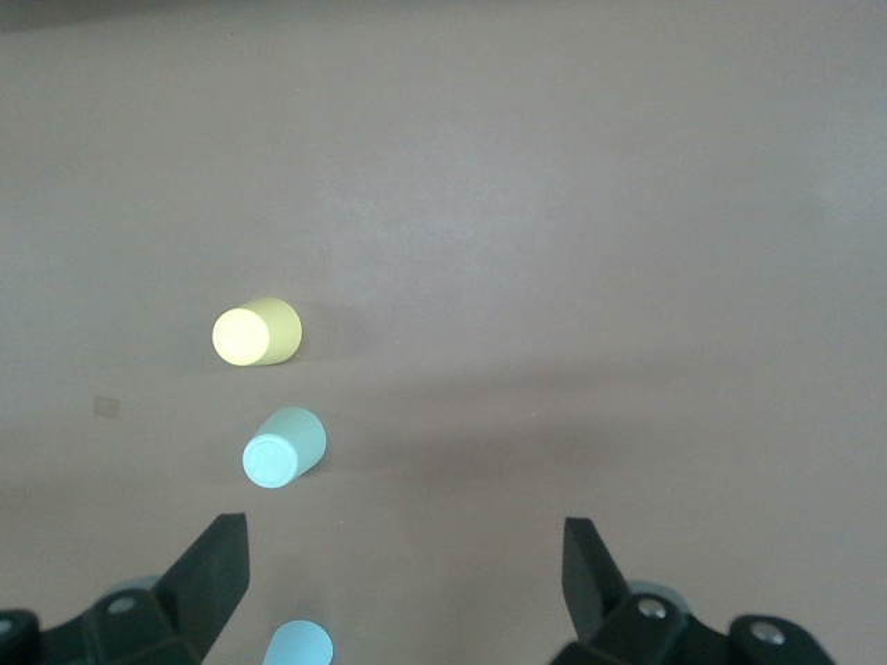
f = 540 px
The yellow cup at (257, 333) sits 40.6cm from the gripper's fingertips.
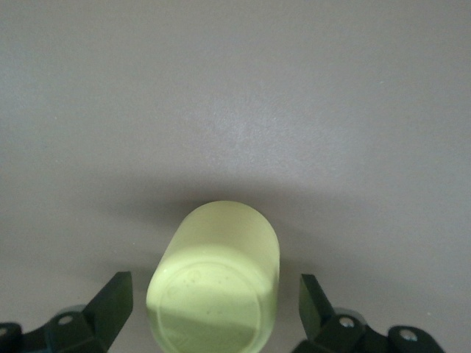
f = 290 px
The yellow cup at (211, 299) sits 4.7cm from the gripper's fingertips.
